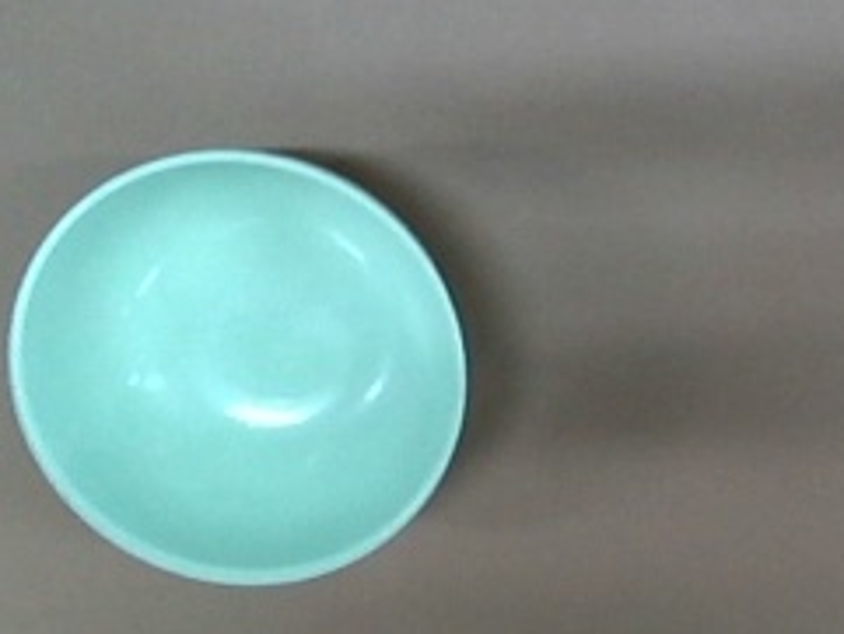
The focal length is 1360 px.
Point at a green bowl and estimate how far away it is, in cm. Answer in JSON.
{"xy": [239, 366], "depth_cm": 45.1}
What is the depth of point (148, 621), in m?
0.484
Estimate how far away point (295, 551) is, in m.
0.427
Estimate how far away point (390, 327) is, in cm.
44.6
